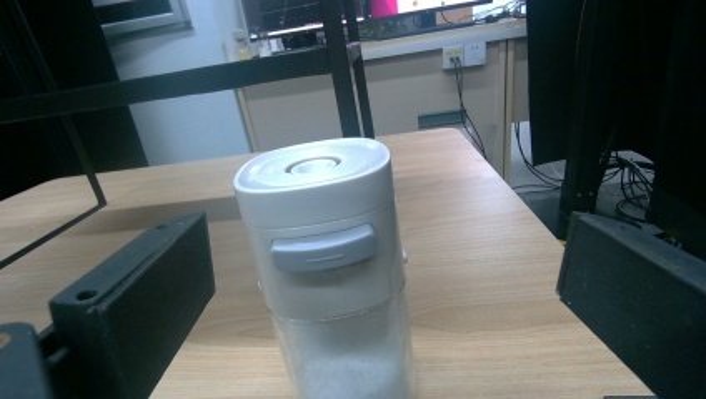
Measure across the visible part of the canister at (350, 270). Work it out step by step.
Actual span: about 5.4 cm
Opposite edges: (260, 283), (402, 264)
Span in the image = sqrt((402 - 260)^2 + (283 - 264)^2) = 143 px
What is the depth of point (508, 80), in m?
1.55
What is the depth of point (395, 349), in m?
0.15
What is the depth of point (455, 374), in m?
0.19
